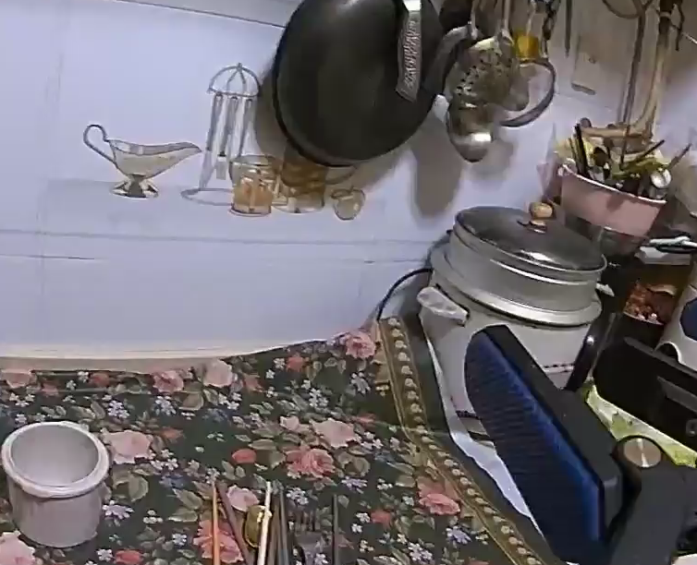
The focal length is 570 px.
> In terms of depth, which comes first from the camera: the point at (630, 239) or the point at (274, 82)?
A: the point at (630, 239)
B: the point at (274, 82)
B
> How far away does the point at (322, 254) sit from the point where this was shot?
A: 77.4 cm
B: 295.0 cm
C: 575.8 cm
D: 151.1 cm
A
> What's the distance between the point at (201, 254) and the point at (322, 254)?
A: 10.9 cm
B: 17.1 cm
B
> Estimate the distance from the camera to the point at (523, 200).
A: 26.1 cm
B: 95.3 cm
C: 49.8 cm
B
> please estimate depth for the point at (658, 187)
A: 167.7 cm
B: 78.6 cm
B
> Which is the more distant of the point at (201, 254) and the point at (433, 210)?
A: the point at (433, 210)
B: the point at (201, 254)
A
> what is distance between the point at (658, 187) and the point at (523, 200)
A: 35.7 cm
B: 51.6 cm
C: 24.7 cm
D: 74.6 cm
C
